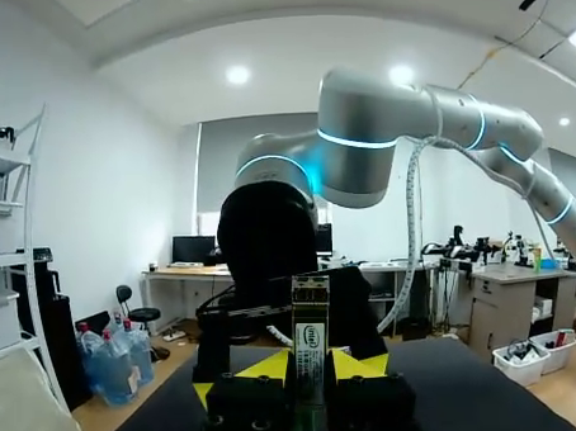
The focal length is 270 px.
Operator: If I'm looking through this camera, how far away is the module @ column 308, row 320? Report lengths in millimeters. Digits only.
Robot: 111
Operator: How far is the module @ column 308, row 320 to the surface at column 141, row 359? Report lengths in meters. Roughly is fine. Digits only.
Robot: 1.94
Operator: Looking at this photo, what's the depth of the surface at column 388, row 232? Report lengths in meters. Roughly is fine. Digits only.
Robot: 2.83
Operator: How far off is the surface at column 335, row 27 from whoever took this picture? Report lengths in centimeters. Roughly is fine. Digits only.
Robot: 161
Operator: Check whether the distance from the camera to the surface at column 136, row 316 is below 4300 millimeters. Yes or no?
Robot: Yes
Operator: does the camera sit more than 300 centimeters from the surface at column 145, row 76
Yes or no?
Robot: No
